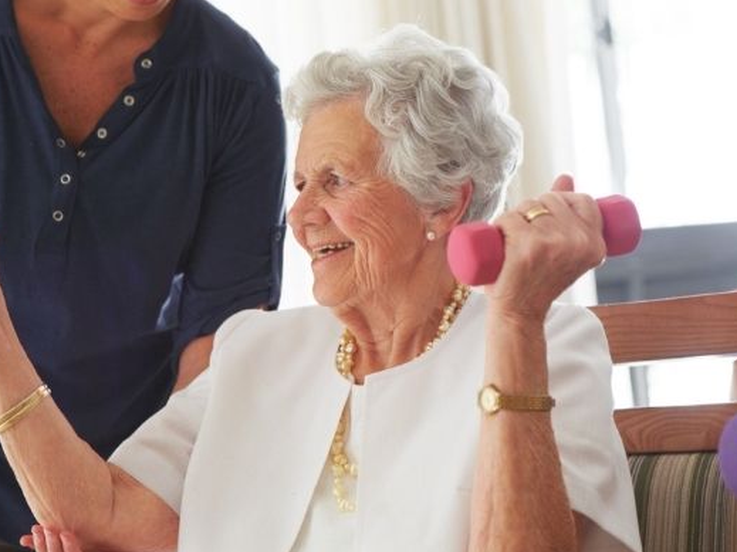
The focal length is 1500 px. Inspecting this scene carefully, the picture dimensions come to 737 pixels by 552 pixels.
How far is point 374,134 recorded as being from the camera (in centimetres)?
172

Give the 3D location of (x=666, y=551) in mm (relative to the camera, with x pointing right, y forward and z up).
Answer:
(335, 1687, -309)

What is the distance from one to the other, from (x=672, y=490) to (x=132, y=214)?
754 mm

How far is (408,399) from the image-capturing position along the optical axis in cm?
166

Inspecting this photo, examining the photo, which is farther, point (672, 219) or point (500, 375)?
point (672, 219)

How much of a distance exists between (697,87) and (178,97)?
11.5 feet

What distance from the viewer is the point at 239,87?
6.55 feet

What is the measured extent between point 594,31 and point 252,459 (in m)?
3.39

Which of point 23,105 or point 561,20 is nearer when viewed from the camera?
point 23,105

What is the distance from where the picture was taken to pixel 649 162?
5.02 meters

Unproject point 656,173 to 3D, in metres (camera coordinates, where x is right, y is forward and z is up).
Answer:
(0.97, 5.03, 0.34)

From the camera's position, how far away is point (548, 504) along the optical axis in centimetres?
143

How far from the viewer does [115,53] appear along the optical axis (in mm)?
1968

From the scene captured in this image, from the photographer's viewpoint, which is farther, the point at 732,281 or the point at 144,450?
the point at 732,281

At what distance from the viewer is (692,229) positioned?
485 cm

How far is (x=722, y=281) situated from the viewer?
495 cm

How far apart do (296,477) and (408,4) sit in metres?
2.23

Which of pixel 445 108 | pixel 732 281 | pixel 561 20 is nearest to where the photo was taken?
pixel 445 108

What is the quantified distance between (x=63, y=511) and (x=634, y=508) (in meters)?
0.61

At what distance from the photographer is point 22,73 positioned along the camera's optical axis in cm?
187

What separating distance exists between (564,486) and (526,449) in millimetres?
65

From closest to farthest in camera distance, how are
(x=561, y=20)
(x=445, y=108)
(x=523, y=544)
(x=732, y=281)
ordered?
(x=523, y=544) → (x=445, y=108) → (x=561, y=20) → (x=732, y=281)

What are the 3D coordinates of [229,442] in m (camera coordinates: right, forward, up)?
(-0.16, 1.75, -0.19)
